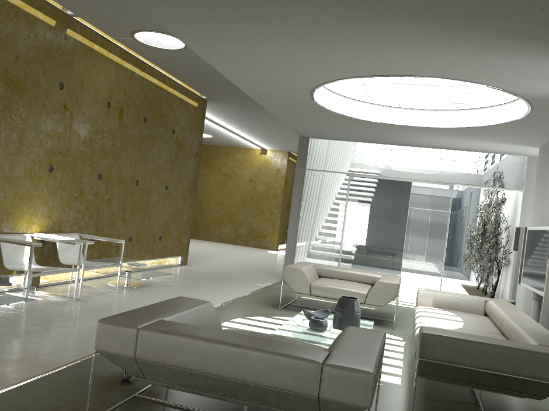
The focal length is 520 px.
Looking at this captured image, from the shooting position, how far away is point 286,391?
2483mm

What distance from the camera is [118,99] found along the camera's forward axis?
742cm

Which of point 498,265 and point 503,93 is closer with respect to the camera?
point 503,93

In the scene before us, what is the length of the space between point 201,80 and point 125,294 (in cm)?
394

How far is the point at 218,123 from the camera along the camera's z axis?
13028 millimetres

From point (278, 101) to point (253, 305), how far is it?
2.70 meters

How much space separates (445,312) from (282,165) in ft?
39.5

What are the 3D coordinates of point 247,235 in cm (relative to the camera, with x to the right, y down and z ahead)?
(-90, 99, 1726)

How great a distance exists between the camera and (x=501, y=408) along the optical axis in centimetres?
385

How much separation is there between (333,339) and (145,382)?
2.12 metres

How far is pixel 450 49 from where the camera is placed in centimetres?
410

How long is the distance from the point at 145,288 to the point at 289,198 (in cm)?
1110

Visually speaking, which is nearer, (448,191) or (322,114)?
(322,114)

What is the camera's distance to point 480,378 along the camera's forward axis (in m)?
3.45

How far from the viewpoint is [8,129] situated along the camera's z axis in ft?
18.2

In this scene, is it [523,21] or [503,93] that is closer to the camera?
[523,21]

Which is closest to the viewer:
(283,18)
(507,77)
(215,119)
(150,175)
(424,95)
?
(283,18)

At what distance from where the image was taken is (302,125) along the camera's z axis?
8.33 m

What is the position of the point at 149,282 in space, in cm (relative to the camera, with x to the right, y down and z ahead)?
(-184, 114, 765)

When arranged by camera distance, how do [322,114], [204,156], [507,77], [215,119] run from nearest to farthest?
[507,77], [322,114], [215,119], [204,156]

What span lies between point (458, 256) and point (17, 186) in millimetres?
12015

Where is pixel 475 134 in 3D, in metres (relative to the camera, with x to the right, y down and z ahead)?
(2.85, -1.01, 7.34)

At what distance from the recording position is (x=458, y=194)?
14.6 m
